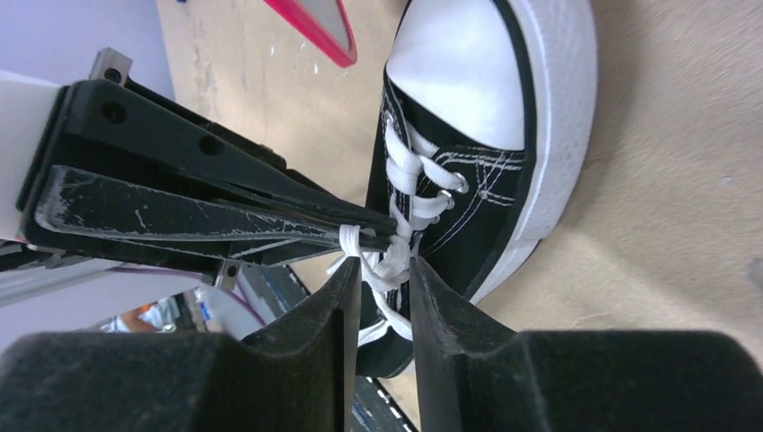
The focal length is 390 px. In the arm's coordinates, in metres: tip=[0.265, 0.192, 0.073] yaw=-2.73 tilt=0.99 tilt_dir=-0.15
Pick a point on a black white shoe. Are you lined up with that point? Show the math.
Black white shoe: at (486, 119)
Going straight down, the gripper lands at: (457, 233)
Error right in the picture ~ 0.019 m
Error up in the picture ~ 0.053 m
Picture right, in the arm's axes = (cos(yaw), sin(yaw)) = (cos(-2.73), sin(-2.73)) = (-0.916, -0.400)
Picture up, in the arm's axes = (-sin(yaw), cos(yaw)) = (0.400, -0.916)
Move = error right * picture right + error up * picture up = 0.019 * (-0.916, -0.400) + 0.053 * (0.400, -0.916) = (0.004, -0.056) m
New position = tip + move = (0.265, 0.192) + (0.004, -0.056) = (0.269, 0.136) m
Length of the move = sqrt(0.004**2 + (-0.056)**2) = 0.056 m
Lined up (within 0.02 m)? 0.056 >= 0.02, so no
